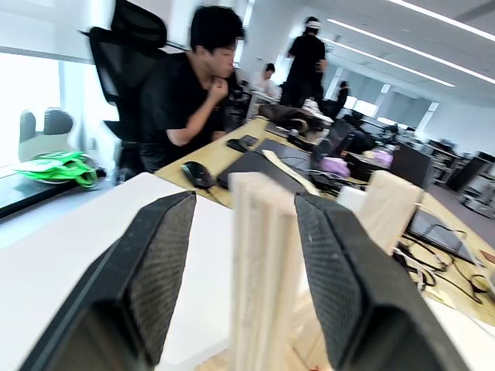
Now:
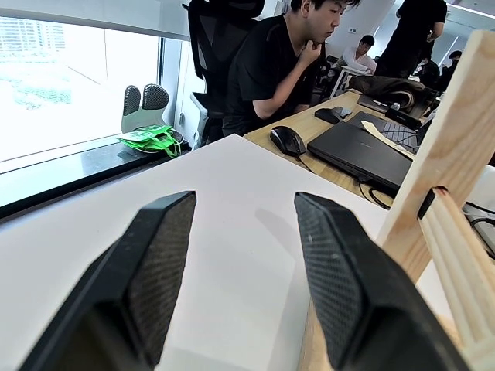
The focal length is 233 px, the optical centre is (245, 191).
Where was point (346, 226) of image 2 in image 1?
on the gripper
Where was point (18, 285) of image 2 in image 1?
out of view
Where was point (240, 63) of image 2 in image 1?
[150, 94]
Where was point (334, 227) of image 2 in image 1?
on the gripper
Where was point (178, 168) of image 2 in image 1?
[81, 219]
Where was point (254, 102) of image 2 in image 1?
[169, 131]
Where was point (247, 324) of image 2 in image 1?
hidden
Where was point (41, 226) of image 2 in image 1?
out of view
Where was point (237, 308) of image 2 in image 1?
hidden
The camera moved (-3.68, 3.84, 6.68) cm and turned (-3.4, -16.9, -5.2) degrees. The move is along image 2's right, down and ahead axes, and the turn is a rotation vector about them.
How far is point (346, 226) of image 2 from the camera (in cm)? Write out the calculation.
Same point in image 1: it moves with the camera, so can't triangulate
Estimated depth ≈ 6.7 cm
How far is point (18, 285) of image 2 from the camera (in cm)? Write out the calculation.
Same point in image 1: out of view, so can't triangulate
Estimated depth ≈ 18.6 cm
